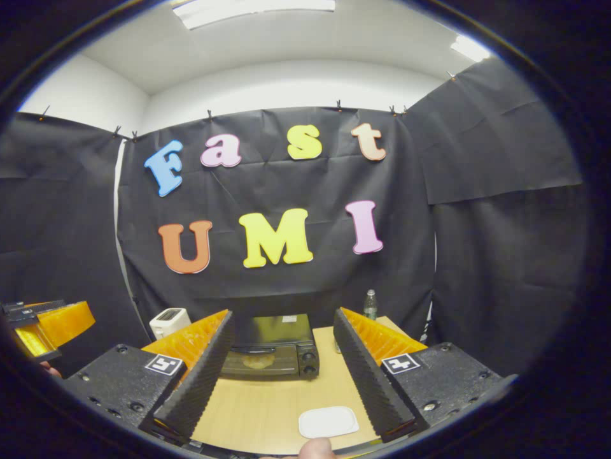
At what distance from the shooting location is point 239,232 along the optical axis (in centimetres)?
99.0

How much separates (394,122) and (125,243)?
1892 mm

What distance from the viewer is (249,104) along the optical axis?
3.626 ft

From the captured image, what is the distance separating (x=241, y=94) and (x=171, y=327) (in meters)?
1.646

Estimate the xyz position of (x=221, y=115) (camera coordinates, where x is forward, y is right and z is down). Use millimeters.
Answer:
(1020, -505, -827)

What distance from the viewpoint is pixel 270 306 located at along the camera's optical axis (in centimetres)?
95.0

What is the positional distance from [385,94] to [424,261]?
1.478 meters

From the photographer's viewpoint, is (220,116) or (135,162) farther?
(220,116)

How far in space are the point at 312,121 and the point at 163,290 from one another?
1387 millimetres

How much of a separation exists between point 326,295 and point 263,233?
1.590 ft

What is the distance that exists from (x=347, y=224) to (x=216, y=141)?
918 millimetres

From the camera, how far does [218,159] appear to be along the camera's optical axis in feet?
3.254

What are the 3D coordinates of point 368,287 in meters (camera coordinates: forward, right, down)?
(1.035, 0.348, 0.350)

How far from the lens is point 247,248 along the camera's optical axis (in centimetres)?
98.7

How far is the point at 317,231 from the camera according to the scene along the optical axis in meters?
1.045

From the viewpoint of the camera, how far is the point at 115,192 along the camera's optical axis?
726 mm

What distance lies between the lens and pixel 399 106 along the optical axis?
1.238 m

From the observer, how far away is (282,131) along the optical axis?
3.511 feet

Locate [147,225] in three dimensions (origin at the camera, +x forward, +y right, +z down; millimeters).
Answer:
(816, -801, -26)

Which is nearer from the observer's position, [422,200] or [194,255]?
[194,255]
